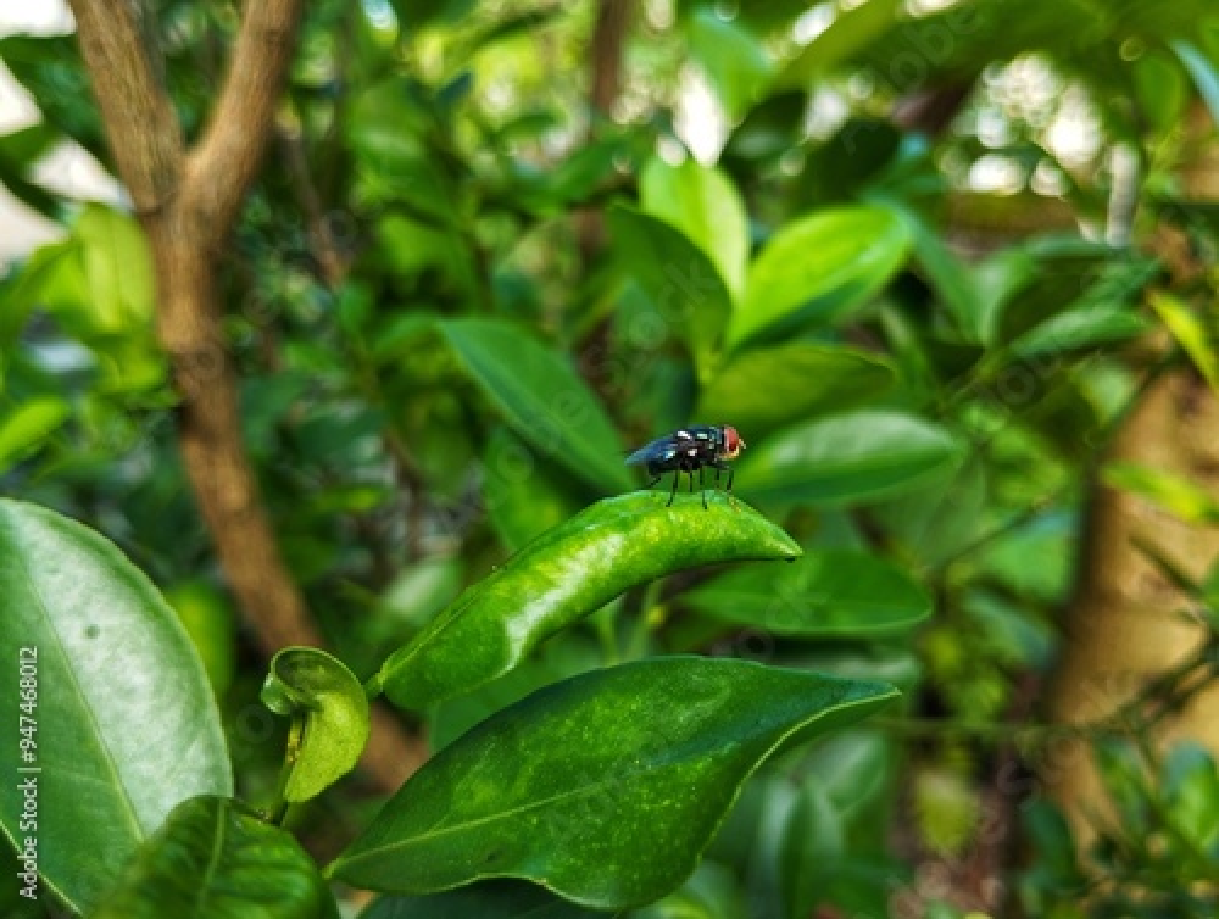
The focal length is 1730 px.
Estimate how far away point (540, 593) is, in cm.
12.3
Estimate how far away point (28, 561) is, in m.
0.14
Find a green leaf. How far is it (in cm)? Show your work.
Location: (600, 781)
Opposite edges: (332, 873), (878, 683)
Size in the image = sqrt((878 - 332)^2 + (873 - 683)^2) = 578 px
Physical size ≈ 4.3 cm
Distance = focal length * physical size / size in the image = 1730 * 4.3 / 578 = 12.9 cm
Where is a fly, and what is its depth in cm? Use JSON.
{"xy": [691, 457], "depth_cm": 14.5}
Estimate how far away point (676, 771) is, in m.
0.12
